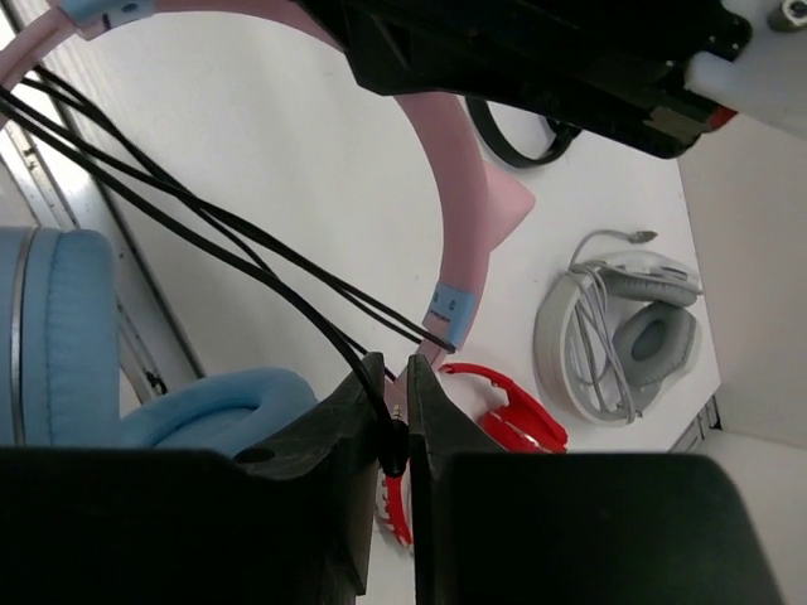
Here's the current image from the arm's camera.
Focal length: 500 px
### Guess how far the pointed cat ear is from the lens. Use a full sentence.
From the viewpoint of this photo, the pointed cat ear is 0.211 m away.

### how far left-right is the pointed cat ear relative to the hand
Use a full sentence.
The off-center distance of the pointed cat ear from the gripper centerline is 0.046 m to the right.

